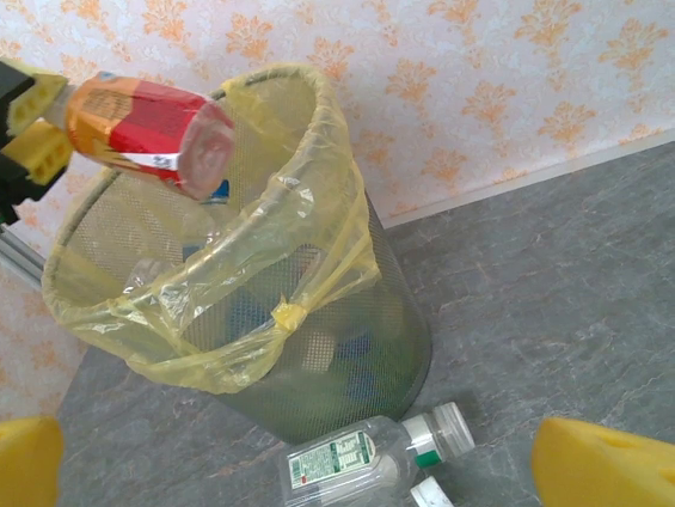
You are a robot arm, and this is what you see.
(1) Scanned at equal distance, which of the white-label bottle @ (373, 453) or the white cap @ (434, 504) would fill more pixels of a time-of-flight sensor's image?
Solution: the white-label bottle
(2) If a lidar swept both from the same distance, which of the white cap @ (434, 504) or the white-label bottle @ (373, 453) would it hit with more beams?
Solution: the white-label bottle
